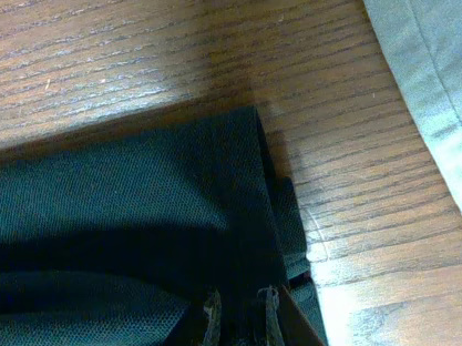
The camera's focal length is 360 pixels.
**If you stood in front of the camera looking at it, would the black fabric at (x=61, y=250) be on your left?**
No

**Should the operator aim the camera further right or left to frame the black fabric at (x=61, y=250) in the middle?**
Left

